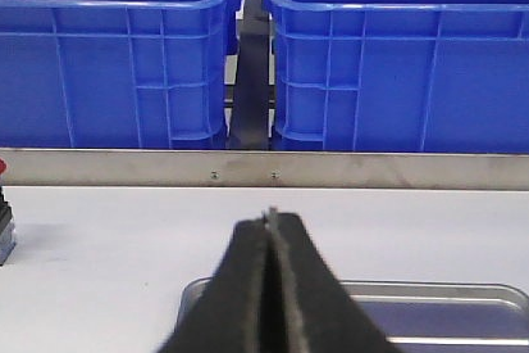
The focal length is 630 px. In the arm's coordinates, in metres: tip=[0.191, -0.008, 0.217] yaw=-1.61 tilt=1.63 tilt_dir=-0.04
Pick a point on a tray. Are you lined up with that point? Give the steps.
Tray: at (466, 325)
Where the gripper would land if lowered straight down: below the picture
Gap right in the picture ≈ 0.120 m
Gap up in the picture ≈ 0.247 m
Picture right, in the arm's axes = (cos(yaw), sin(yaw)) = (cos(-1.61), sin(-1.61)) = (-0.039, -0.999)
Picture up, in the arm's axes = (-sin(yaw), cos(yaw)) = (0.999, -0.039)
Move = gap right * picture right + gap up * picture up = 0.120 * (-0.039, -0.999) + 0.247 * (0.999, -0.039) = (0.242, -0.130) m
New position = tip + move = (0.191, -0.008) + (0.242, -0.130) = (0.433, -0.138) m
Length of the move = sqrt(0.242^2 + (-0.130)^2) = 0.275 m
Lined up (within 0.02 m)? 0.275 >= 0.02, so no
